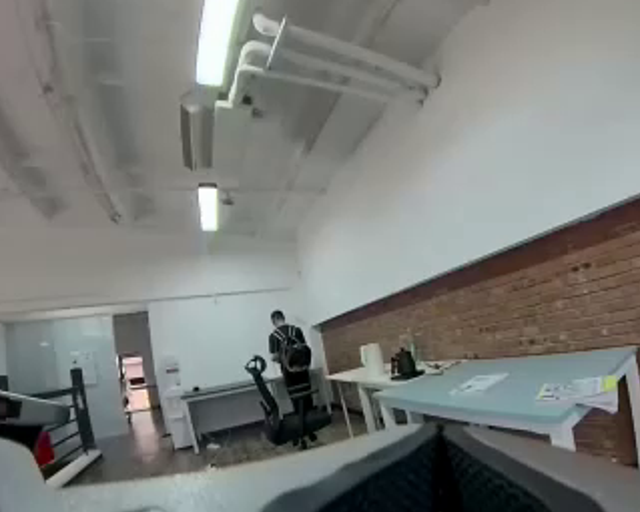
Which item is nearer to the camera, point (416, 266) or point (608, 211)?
point (608, 211)

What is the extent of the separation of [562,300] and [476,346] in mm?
762

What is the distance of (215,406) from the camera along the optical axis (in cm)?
441.4

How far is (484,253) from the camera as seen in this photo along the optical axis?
5.172ft

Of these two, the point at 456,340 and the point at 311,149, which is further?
the point at 311,149

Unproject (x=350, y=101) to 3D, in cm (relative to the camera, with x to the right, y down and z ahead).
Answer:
(19.3, -133.3, 255.5)

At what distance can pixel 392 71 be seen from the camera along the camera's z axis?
1.861 metres

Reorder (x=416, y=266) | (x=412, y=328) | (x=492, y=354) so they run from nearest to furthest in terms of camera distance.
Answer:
(x=492, y=354), (x=416, y=266), (x=412, y=328)

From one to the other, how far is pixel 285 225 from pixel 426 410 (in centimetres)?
421.0

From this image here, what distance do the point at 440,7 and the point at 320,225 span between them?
9.960ft

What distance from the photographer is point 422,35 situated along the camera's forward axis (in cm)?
187.1

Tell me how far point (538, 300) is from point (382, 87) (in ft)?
5.824

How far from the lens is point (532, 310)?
4.534 ft

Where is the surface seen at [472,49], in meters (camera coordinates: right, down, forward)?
(0.855, -1.364, 1.594)

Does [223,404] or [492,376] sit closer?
[492,376]

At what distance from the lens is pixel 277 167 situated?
358.5cm

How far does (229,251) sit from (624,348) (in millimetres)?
5111

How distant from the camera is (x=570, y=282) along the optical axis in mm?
1156

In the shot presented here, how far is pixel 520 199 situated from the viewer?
1.321m

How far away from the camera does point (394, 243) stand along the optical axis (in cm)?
254.0

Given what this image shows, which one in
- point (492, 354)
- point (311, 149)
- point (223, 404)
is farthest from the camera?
point (223, 404)

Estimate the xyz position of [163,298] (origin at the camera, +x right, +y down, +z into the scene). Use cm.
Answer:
(-235.4, 58.1, 468.1)

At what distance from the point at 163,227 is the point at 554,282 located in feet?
16.380
